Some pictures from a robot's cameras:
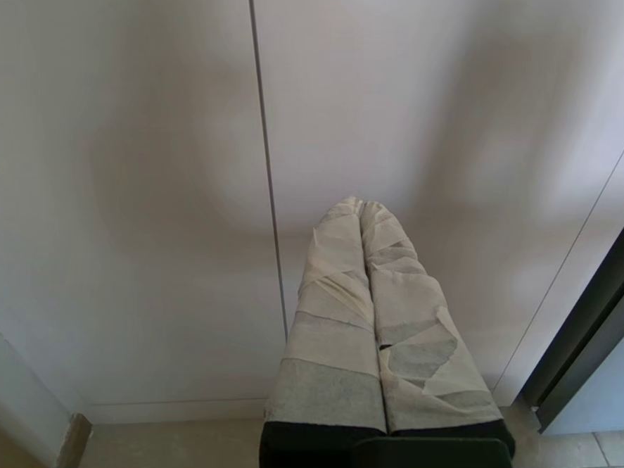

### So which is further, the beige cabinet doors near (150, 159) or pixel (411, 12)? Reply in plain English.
Of the beige cabinet doors near (150, 159) and pixel (411, 12), the camera is farther from the beige cabinet doors near (150, 159).

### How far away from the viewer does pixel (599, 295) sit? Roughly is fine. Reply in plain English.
The estimated depth of pixel (599, 295) from the camera is 82 centimeters.

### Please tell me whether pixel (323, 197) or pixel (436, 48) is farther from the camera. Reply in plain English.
Of pixel (323, 197) and pixel (436, 48), the more remote from the camera is pixel (323, 197).

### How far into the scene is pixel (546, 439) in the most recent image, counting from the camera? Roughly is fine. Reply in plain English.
The camera sees pixel (546, 439) in the most recent image at a depth of 110 centimeters.

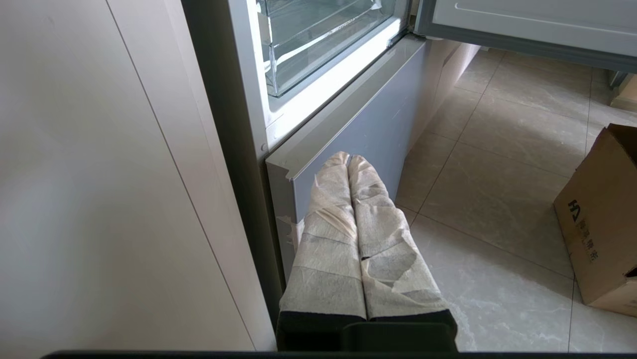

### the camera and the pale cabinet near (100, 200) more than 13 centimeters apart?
yes

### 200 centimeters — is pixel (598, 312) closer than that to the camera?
yes

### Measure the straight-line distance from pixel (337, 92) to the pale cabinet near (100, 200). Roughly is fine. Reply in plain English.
Taking depth into account, pixel (337, 92) and the pale cabinet near (100, 200) are 44 centimeters apart.

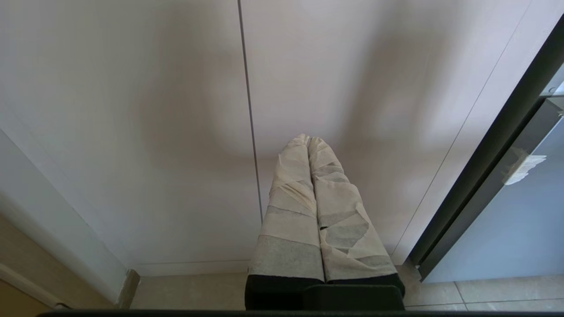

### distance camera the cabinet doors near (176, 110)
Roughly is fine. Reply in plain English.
The z-distance from the camera to the cabinet doors near (176, 110) is 56 centimeters.

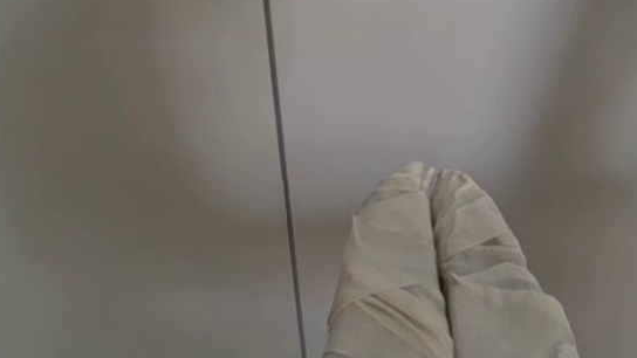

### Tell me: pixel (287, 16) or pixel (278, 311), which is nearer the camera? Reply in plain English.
Of pixel (287, 16) and pixel (278, 311), nearest the camera position is pixel (287, 16).

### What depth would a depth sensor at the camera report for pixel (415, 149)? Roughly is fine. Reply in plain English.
Pixel (415, 149) is at a depth of 61 centimeters.

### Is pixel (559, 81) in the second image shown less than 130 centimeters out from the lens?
no

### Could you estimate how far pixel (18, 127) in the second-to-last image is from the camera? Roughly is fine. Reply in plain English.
Pixel (18, 127) in the second-to-last image sits 56 centimeters from the camera.

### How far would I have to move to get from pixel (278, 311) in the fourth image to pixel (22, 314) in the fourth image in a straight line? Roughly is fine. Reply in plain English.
The segment joining pixel (278, 311) in the fourth image and pixel (22, 314) in the fourth image has a length of 24 centimeters.

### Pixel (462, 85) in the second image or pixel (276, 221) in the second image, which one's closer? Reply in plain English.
Of pixel (462, 85) in the second image and pixel (276, 221) in the second image, the one nearer the lens is pixel (276, 221) in the second image.

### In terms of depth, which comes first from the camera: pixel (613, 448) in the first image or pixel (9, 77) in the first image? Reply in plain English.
The nearer to the camera, of pixel (613, 448) in the first image and pixel (9, 77) in the first image, is pixel (9, 77) in the first image.

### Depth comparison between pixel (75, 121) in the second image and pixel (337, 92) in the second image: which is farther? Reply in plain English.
Checking pixel (75, 121) in the second image against pixel (337, 92) in the second image, the farther from the camera turns out to be pixel (337, 92) in the second image.

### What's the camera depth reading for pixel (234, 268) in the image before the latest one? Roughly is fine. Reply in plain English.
Along the camera's viewing axis, pixel (234, 268) in the image before the latest one is 108 centimeters out.

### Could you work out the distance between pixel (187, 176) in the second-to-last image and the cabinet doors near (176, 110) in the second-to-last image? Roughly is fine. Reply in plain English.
Between pixel (187, 176) in the second-to-last image and the cabinet doors near (176, 110) in the second-to-last image, the distance is 19 centimeters.

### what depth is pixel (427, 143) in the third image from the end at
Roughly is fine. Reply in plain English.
The camera is separated from pixel (427, 143) in the third image from the end by 176 centimeters.

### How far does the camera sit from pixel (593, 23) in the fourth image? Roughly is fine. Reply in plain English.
Pixel (593, 23) in the fourth image sits 54 centimeters from the camera.

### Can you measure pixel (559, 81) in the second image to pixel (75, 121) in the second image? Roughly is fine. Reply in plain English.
Pixel (559, 81) in the second image and pixel (75, 121) in the second image are 275 centimeters apart.

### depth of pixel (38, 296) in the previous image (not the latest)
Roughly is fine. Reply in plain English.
Seen from the camera, pixel (38, 296) in the previous image (not the latest) lies at a depth of 64 centimeters.

